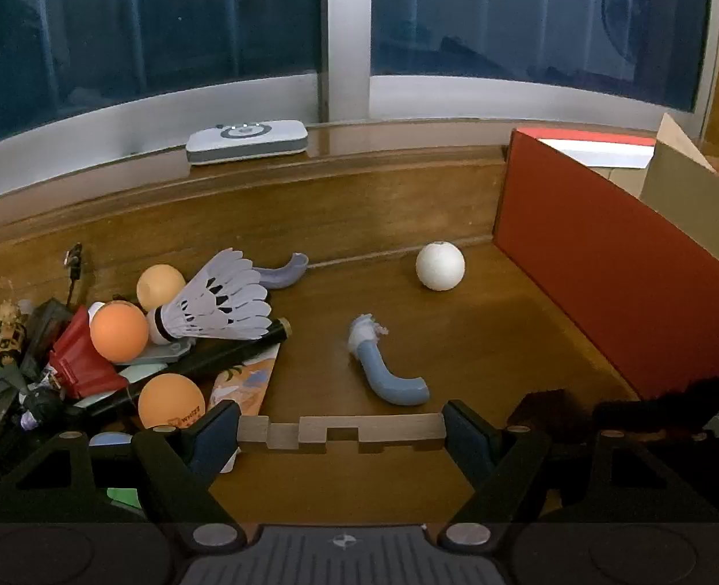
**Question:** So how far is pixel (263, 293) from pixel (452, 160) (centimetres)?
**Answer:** 20.2 centimetres

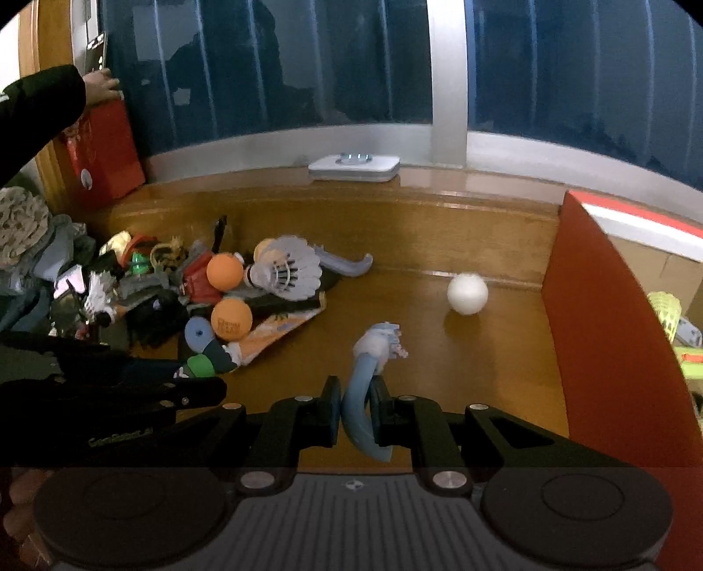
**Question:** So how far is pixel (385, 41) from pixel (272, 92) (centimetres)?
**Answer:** 18.5 centimetres

